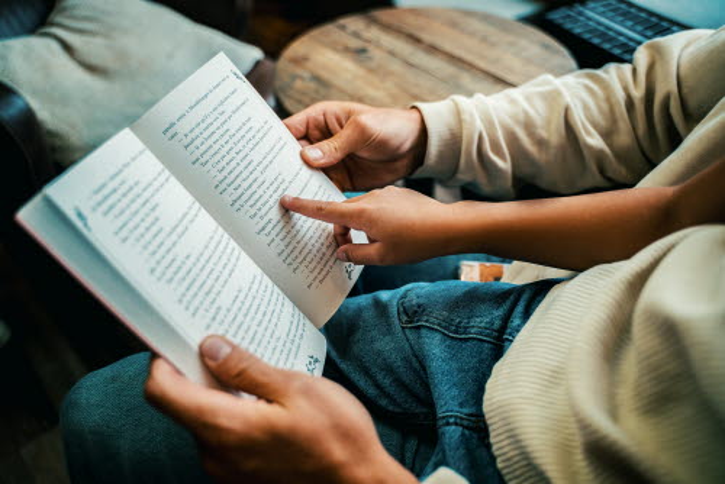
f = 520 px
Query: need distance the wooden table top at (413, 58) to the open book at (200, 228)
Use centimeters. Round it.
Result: roughly 53 centimetres
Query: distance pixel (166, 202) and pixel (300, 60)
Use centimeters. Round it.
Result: roughly 48 centimetres
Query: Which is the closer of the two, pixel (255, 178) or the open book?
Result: the open book
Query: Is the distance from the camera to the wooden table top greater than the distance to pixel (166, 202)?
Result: yes
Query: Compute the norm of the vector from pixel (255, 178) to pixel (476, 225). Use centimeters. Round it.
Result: roughly 18 centimetres
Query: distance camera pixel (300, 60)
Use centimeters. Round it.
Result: roughly 74 centimetres
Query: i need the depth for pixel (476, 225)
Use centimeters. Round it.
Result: roughly 41 centimetres
